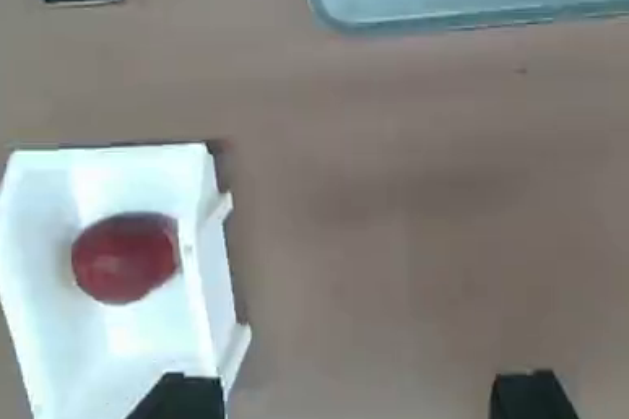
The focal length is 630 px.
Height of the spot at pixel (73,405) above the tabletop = 70 mm
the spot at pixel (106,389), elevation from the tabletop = 41 mm
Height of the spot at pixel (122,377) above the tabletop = 26 mm
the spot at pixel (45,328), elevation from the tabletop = 89 mm
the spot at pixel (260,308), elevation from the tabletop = 0 mm
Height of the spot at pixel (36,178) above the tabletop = 57 mm
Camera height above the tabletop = 525 mm
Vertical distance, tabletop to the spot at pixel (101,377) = 30 mm
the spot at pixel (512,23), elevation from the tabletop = 0 mm
